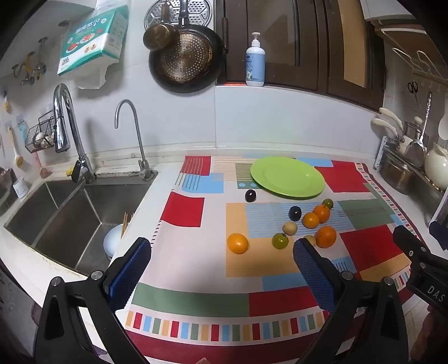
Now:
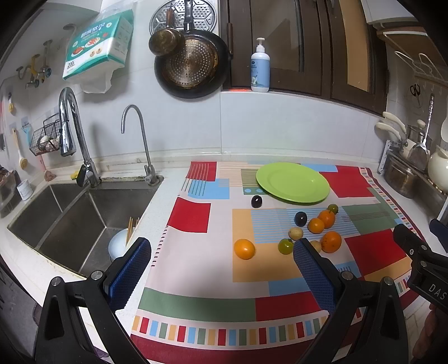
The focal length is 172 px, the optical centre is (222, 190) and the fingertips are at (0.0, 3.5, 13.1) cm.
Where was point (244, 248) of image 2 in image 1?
[237, 243]
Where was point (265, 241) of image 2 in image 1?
[259, 236]
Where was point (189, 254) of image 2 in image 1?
[183, 248]
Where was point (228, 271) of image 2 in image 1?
[222, 266]
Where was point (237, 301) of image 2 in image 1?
[230, 296]
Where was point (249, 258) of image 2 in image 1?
[242, 252]
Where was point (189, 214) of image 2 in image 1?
[183, 208]
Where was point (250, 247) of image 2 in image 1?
[244, 241]
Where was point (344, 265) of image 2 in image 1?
[339, 260]
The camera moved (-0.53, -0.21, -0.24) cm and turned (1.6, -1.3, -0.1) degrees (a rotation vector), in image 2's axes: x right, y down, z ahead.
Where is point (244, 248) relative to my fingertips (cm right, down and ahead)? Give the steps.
In image 1: (237, 243)
Lens distortion: small
Without the rotation = (237, 243) rotated by (-1.6, 1.3, 0.1) degrees = (241, 248)
Disparity in x = 241 − 244 = -3 px, too small to triangulate
Depth by eye ≈ 26.3 cm
Right of the camera ≈ 3.6 cm
Down from the camera ≈ 9.4 cm
Offset = (right, down, depth) − fingertips = (3.6, 9.4, 26.3) − (0.0, 3.5, 13.1) = (3.6, 5.9, 13.2) cm
Is that point where the fingertips would close? no
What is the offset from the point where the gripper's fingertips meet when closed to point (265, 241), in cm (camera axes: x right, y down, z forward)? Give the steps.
In image 1: (259, 236)
Lens distortion: small
Without the rotation = (259, 236) rotated by (-1.6, 1.3, 0.1) degrees = (263, 242)
Disparity in x = 263 − 265 = -2 px, too small to triangulate
Depth by eye ≈ 30.2 cm
Right of the camera ≈ 8.1 cm
Down from the camera ≈ 9.6 cm
Offset = (right, down, depth) − fingertips = (8.1, 9.6, 30.2) − (0.0, 3.5, 13.1) = (8.1, 6.1, 17.1) cm
Is that point where the fingertips would close? no
